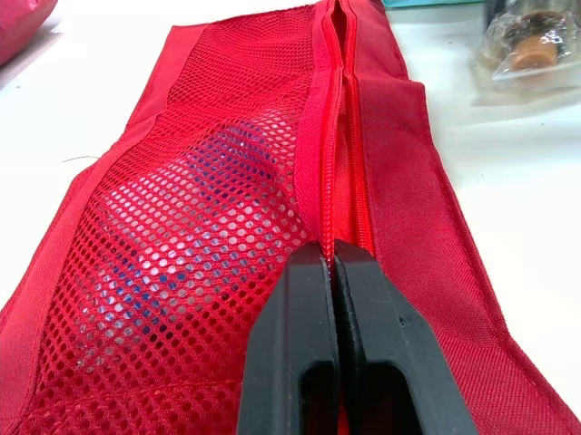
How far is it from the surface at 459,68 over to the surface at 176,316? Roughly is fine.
Approx. 19 centimeters
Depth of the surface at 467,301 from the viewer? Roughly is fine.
Approx. 10 centimeters
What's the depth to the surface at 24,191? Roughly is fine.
Approx. 18 centimeters
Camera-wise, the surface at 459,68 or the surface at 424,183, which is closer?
The surface at 424,183
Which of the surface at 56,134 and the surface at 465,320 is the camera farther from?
The surface at 56,134
